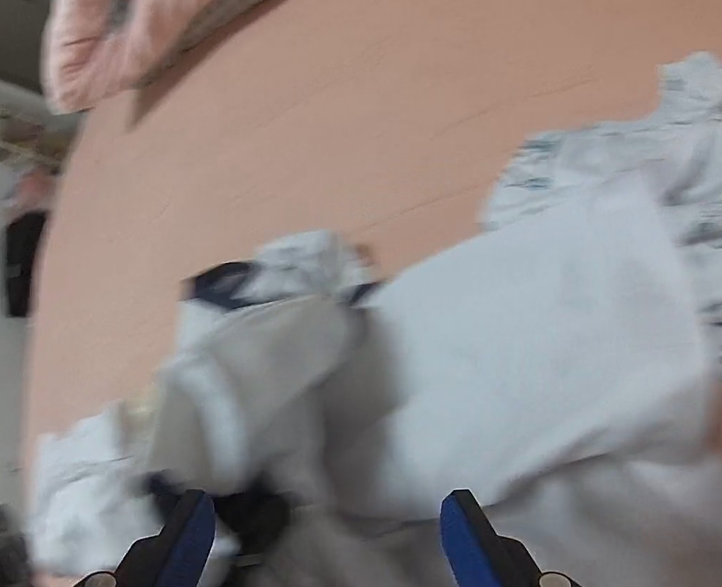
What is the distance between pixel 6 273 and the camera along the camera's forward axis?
171.9 cm

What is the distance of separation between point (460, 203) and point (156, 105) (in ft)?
2.49

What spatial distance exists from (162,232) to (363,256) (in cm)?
35.3

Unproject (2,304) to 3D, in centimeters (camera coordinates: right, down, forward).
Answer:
(-180.4, -5.3, 169.2)

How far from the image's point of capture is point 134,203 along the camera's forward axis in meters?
0.66

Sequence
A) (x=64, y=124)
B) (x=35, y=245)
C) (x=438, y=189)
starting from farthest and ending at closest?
(x=64, y=124) > (x=35, y=245) > (x=438, y=189)

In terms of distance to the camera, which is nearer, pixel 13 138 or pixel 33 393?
pixel 33 393

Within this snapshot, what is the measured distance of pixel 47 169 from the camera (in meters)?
1.93

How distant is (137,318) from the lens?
521 mm

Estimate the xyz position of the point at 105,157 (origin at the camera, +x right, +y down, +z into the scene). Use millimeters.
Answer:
(-603, -365, 910)

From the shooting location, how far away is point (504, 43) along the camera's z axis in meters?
0.31

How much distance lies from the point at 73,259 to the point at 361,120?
0.78 m

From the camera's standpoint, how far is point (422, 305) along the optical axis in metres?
0.23

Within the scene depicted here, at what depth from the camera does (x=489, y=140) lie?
11.32 inches

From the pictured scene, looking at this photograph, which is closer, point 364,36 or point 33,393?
point 364,36

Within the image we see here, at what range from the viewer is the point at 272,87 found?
492 millimetres

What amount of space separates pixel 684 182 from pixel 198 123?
1.999ft

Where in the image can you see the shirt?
(510,387)
